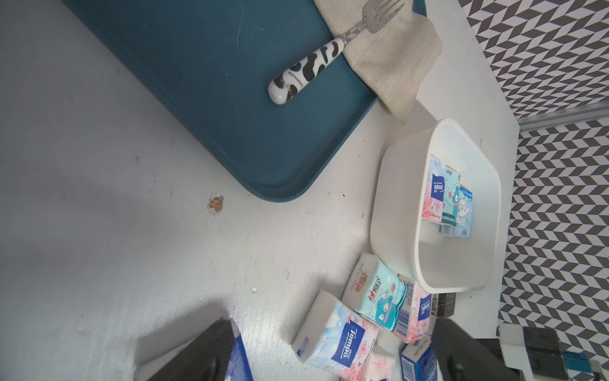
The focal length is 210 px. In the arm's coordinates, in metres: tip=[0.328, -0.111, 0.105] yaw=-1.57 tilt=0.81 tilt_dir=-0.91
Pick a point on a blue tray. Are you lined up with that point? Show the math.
Blue tray: at (206, 52)
Spot straight below the gripper: (246, 270)
Error right in the image ≈ -0.028 m
Error up in the image ≈ 0.137 m
Image right, in the arm's axes = (cos(yaw), sin(yaw)) = (cos(-1.57), sin(-1.57)) = (0.001, -1.000)
Image up, in the arm's axes = (-sin(yaw), cos(yaw)) = (1.000, 0.001)
Move = error right × image right + error up × image up = -0.028 × (0.001, -1.000) + 0.137 × (1.000, 0.001) = (0.137, 0.028) m
Target = tip + move = (0.328, -0.111) + (0.137, 0.028) = (0.465, -0.083) m
Distance to move = √(0.137² + 0.028²) = 0.140 m
Lined up (within 0.02 m)? 0.140 ≥ 0.02, so no
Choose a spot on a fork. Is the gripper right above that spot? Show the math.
Fork: at (292, 74)
Spot straight below the gripper: (246, 270)
Error right in the image ≈ 0.027 m
Error up in the image ≈ 0.137 m
Image right, in the arm's axes = (cos(yaw), sin(yaw)) = (cos(-1.57), sin(-1.57)) = (0.001, -1.000)
Image up, in the arm's axes = (-sin(yaw), cos(yaw)) = (1.000, 0.001)
Move = error right × image right + error up × image up = 0.027 × (0.001, -1.000) + 0.137 × (1.000, 0.001) = (0.137, -0.027) m
Target = tip + move = (0.328, -0.111) + (0.137, -0.027) = (0.465, -0.138) m
Distance to move = √(0.137² + (-0.027)²) = 0.140 m
Lined up (within 0.02 m)? 0.140 ≥ 0.02, so no
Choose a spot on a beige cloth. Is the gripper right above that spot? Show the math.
Beige cloth: at (392, 57)
Spot straight below the gripper: (246, 270)
Error right in the image ≈ 0.140 m
Error up in the image ≈ 0.187 m
Image right, in the arm's axes = (cos(yaw), sin(yaw)) = (cos(-1.57), sin(-1.57)) = (0.001, -1.000)
Image up, in the arm's axes = (-sin(yaw), cos(yaw)) = (1.000, 0.001)
Move = error right × image right + error up × image up = 0.140 × (0.001, -1.000) + 0.187 × (1.000, 0.001) = (0.187, -0.140) m
Target = tip + move = (0.328, -0.111) + (0.187, -0.140) = (0.515, -0.251) m
Distance to move = √(0.187² + (-0.140)²) = 0.234 m
Lined up (within 0.02 m)? 0.234 ≥ 0.02, so no
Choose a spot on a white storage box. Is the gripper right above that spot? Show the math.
White storage box: at (426, 253)
Spot straight below the gripper: (246, 270)
Error right in the image ≈ 0.282 m
Error up in the image ≈ -0.029 m, ignoring height (the point only appears above the landing spot because of the viewpoint)
Image right, in the arm's axes = (cos(yaw), sin(yaw)) = (cos(-1.57), sin(-1.57)) = (0.001, -1.000)
Image up, in the arm's axes = (-sin(yaw), cos(yaw)) = (1.000, 0.001)
Move = error right × image right + error up × image up = 0.282 × (0.001, -1.000) + (-0.029) × (1.000, 0.001) = (-0.029, -0.282) m
Target = tip + move = (0.328, -0.111) + (-0.029, -0.282) = (0.299, -0.393) m
Distance to move = √((-0.029)² + (-0.282)²) = 0.283 m
Lined up (within 0.02 m)? 0.283 ≥ 0.02, so no
